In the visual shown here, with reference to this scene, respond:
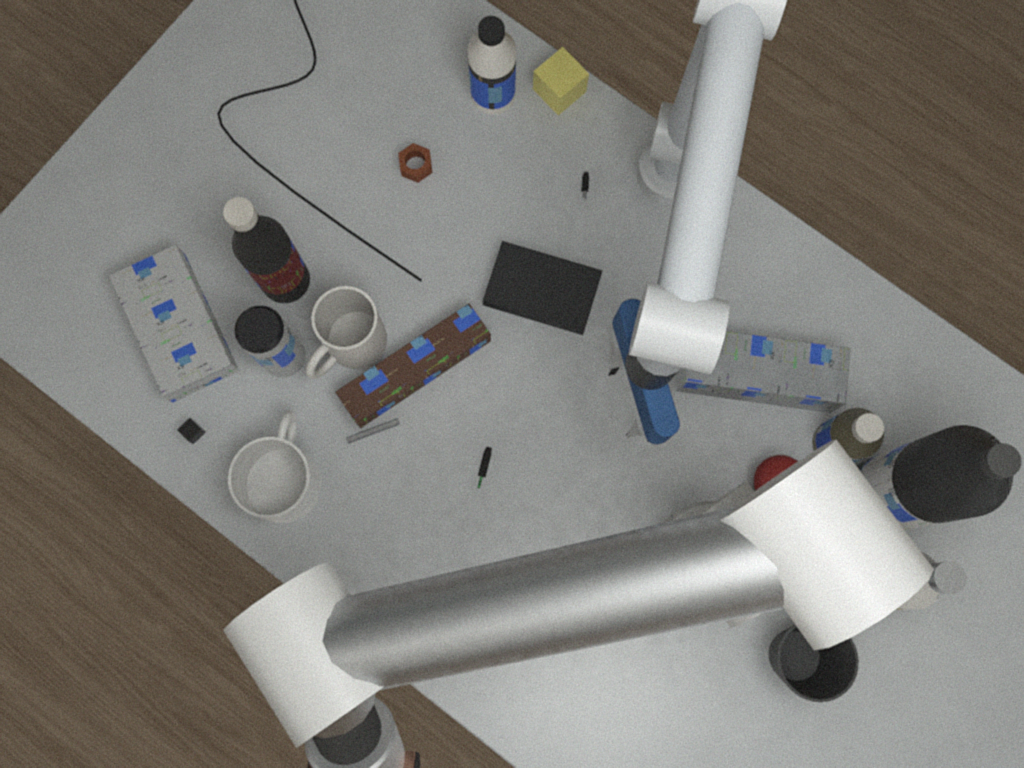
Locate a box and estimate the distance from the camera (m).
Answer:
(774, 373), 1.212 m

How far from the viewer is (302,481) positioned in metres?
1.244

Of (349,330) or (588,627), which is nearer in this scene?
(588,627)

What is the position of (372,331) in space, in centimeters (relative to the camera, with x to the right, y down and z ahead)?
(-15.3, -5.7, 118.0)

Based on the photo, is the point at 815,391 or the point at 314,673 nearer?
the point at 314,673

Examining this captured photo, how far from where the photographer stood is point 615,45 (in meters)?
2.133

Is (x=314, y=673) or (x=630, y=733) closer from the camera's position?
(x=314, y=673)

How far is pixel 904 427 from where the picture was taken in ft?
4.147

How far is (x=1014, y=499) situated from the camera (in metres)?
1.248

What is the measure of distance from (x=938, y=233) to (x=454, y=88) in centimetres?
114.0

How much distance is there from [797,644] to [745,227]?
19.47 inches

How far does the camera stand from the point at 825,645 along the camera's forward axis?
2.339 ft

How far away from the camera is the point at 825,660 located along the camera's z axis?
1.192 meters

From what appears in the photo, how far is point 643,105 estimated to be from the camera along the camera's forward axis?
2108mm

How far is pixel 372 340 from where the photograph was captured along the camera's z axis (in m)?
1.197

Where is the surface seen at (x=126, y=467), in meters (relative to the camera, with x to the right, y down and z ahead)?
(-0.702, 0.152, 1.963)

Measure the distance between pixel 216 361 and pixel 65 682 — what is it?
3.154ft

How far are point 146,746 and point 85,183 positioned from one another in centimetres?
103.7
